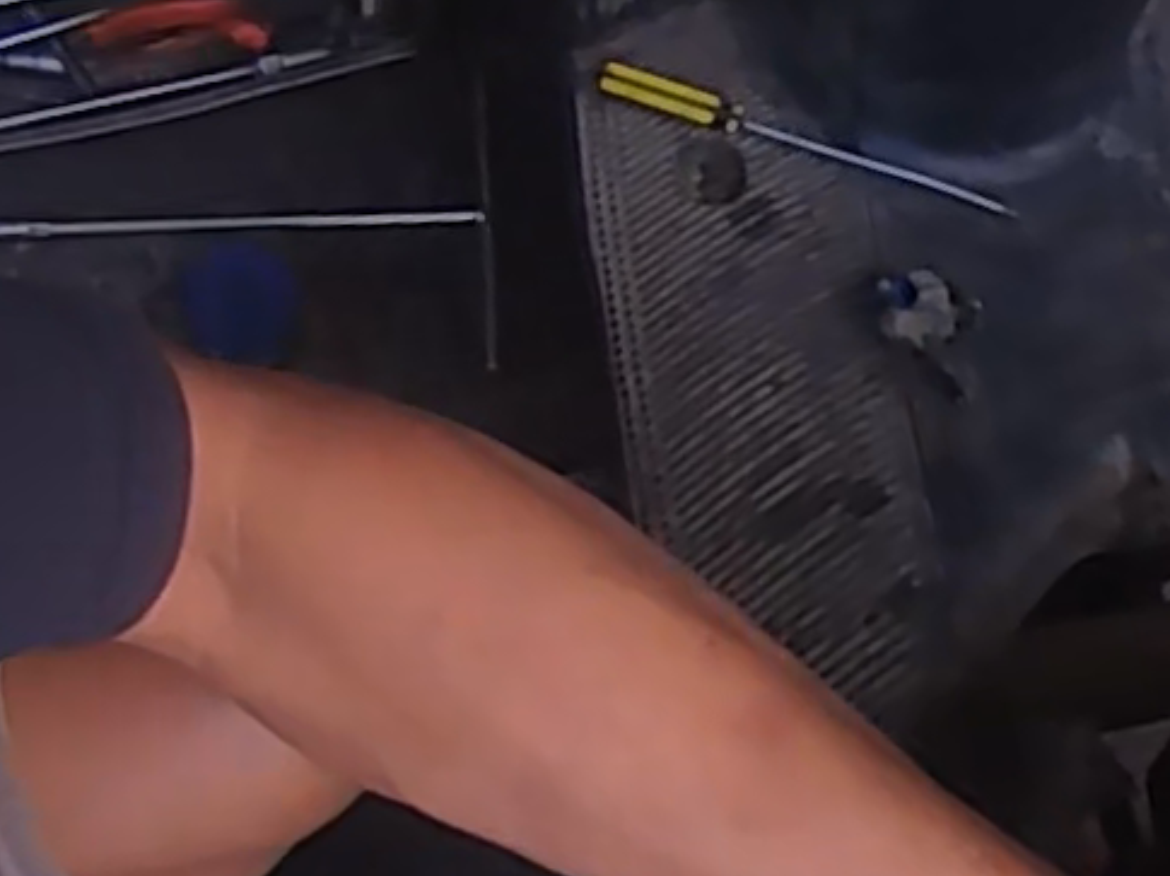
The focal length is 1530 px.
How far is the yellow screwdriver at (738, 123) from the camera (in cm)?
66.7
